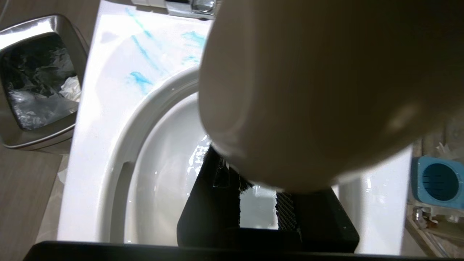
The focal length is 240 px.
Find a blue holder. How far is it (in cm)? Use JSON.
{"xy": [437, 178], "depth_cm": 50.8}
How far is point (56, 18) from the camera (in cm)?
41.7
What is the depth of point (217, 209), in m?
0.078
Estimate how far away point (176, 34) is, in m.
0.284
